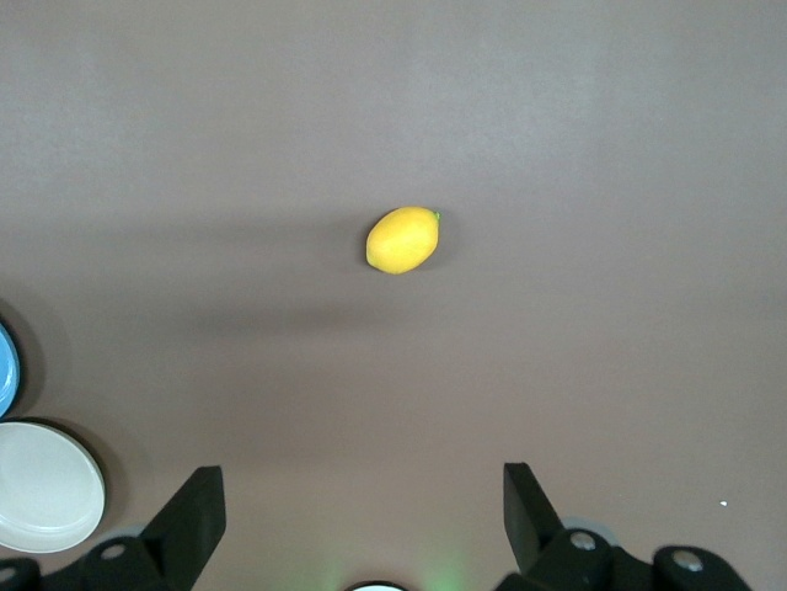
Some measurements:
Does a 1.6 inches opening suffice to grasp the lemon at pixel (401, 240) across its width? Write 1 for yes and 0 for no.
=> 0
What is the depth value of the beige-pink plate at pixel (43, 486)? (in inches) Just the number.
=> 25.1
